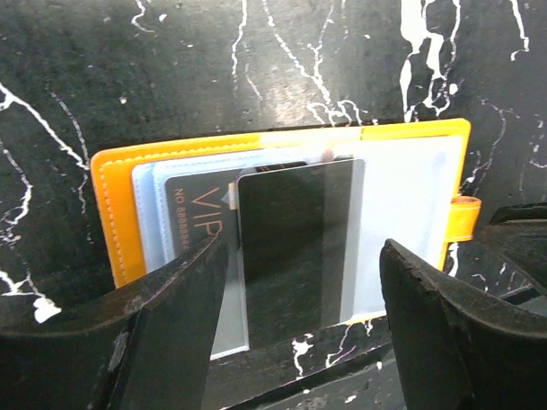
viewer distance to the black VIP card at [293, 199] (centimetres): 15.9
